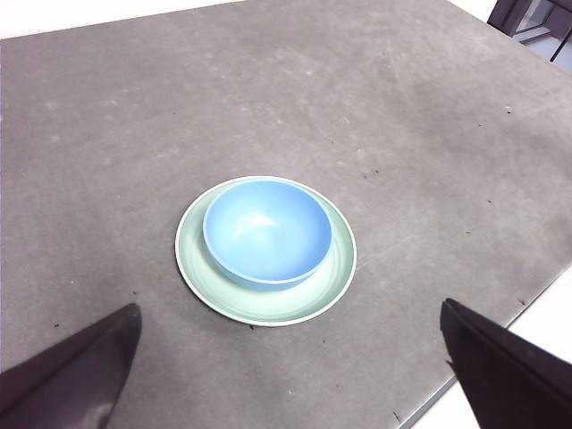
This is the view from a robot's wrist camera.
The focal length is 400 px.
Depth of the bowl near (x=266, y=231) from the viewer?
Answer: It's about 48.0 centimetres away.
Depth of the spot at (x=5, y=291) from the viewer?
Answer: It's about 39.5 centimetres away.
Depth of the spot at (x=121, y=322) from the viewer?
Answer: It's about 11.0 centimetres away.
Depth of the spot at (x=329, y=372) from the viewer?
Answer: It's about 39.4 centimetres away.
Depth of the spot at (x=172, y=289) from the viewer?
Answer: It's about 42.4 centimetres away.
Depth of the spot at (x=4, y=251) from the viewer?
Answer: It's about 42.1 centimetres away.
